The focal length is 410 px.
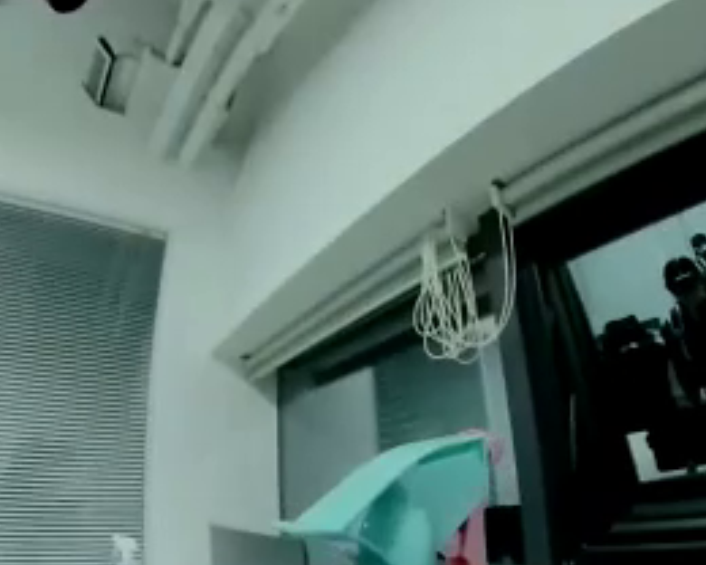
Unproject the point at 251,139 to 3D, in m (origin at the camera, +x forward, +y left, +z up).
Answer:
(2.250, 0.550, 0.783)

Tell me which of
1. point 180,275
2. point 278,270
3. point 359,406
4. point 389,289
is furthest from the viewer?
point 180,275

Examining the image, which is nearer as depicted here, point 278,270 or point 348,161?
point 348,161

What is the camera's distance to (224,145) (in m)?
2.395

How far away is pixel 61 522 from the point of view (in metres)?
1.250

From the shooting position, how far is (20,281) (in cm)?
154.8

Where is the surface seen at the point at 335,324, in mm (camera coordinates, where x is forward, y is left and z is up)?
(1389, 60, -140)

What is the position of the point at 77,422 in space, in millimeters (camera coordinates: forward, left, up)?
(1459, 1142, -517)

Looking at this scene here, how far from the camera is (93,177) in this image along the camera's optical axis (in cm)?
190.1

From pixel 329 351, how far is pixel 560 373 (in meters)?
1.153

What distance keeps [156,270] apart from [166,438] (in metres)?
0.793

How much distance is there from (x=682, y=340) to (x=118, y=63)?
2521 mm

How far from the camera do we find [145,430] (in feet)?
5.210

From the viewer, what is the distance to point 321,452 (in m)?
1.681

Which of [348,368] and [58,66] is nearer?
[348,368]

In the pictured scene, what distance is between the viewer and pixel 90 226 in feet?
5.951

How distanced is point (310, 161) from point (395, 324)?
0.658m

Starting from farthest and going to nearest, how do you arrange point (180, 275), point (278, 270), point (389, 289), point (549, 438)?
point (180, 275)
point (278, 270)
point (389, 289)
point (549, 438)

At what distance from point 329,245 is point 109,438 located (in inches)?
48.59

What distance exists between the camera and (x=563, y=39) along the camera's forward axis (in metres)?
0.686

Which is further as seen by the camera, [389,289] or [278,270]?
[278,270]

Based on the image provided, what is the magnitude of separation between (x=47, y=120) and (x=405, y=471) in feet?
8.256

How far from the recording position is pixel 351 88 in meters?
1.359
